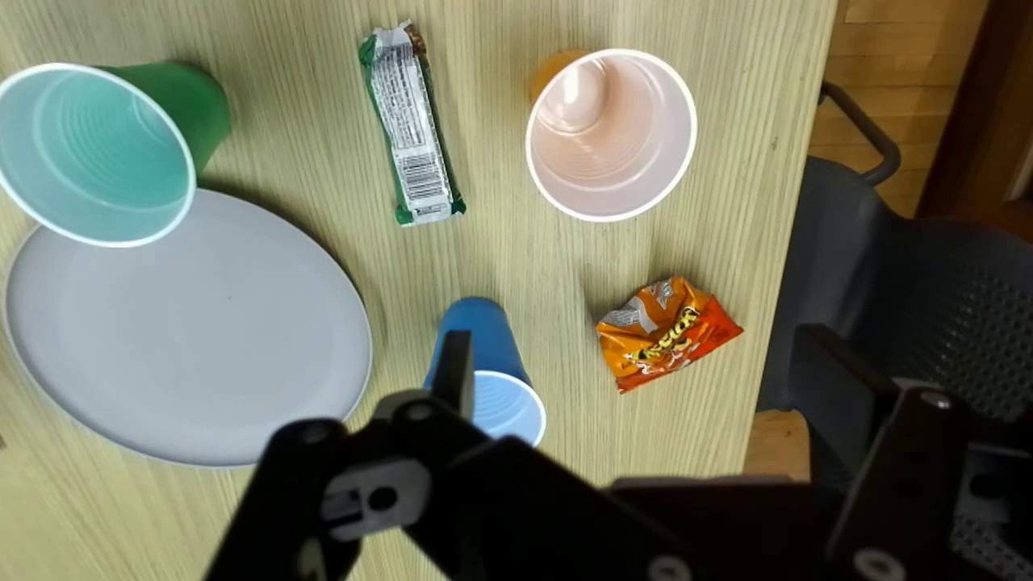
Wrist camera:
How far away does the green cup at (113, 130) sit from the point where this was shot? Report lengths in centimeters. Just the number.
35.7
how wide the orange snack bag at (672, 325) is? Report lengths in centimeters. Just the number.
10.6
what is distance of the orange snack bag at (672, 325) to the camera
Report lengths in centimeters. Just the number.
47.2
